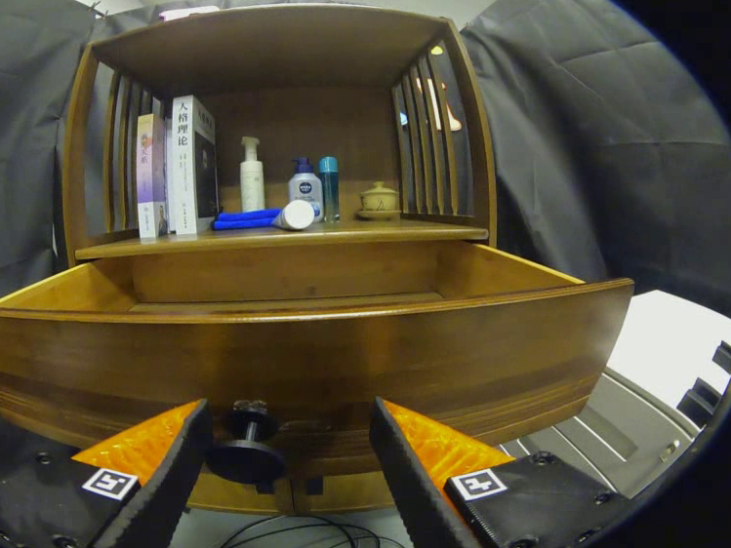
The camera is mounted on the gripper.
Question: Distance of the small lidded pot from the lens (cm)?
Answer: 58.7

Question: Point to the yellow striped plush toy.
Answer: yellow striped plush toy not visible

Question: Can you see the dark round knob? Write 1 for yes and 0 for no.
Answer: 1

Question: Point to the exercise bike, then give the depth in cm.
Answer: no exercise bike in view

